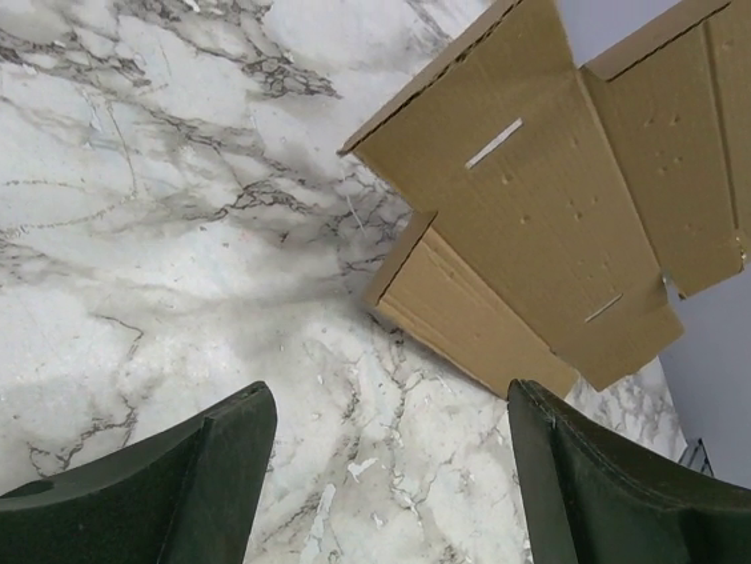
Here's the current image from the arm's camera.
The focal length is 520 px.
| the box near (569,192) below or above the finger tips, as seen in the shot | above |
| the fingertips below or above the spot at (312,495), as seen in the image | above |
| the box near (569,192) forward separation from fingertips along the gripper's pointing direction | 14cm |
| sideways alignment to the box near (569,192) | 9cm to the right |
